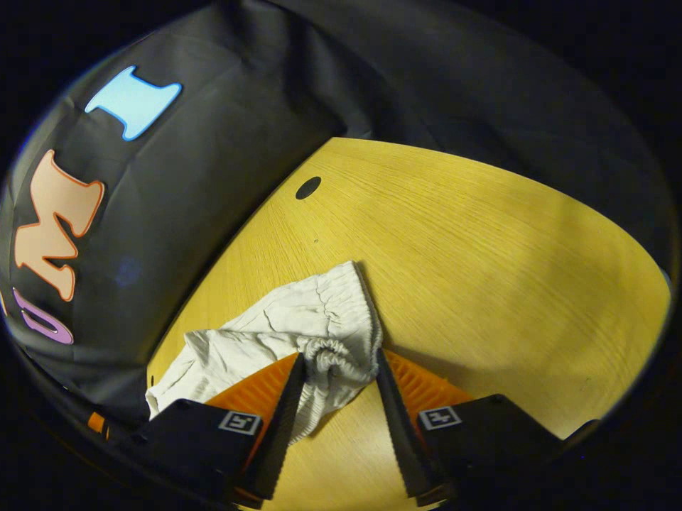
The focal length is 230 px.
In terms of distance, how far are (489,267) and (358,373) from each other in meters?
0.12

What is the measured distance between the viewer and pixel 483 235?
15.1cm

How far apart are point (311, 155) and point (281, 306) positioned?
0.40m

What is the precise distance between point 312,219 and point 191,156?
0.31 m

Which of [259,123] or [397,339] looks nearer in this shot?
[397,339]

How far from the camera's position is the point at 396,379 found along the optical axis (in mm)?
96

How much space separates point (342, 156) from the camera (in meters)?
0.37

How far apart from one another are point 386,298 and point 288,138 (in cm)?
43.9

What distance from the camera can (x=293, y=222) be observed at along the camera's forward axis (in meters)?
0.33

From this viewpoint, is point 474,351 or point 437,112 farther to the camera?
point 437,112

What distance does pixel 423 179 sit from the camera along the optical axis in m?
0.22

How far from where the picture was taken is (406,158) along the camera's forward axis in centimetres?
26.0

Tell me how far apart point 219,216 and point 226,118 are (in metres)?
0.24

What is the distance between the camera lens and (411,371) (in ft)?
0.33

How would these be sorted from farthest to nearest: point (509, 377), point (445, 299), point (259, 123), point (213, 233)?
point (213, 233) > point (259, 123) > point (445, 299) > point (509, 377)

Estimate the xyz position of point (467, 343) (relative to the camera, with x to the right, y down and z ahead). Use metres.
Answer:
(0.079, 0.061, 0.117)

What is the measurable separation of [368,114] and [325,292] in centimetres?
51.1

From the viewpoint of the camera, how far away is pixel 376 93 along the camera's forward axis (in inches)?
16.69

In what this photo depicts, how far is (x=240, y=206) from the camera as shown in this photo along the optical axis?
0.46m

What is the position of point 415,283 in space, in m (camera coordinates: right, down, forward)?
(0.057, 0.024, 0.167)

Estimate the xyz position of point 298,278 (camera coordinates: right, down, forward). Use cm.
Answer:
(-4.7, 2.9, 24.9)

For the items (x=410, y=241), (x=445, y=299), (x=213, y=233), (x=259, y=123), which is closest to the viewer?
(x=445, y=299)

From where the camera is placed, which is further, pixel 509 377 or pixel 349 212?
pixel 349 212
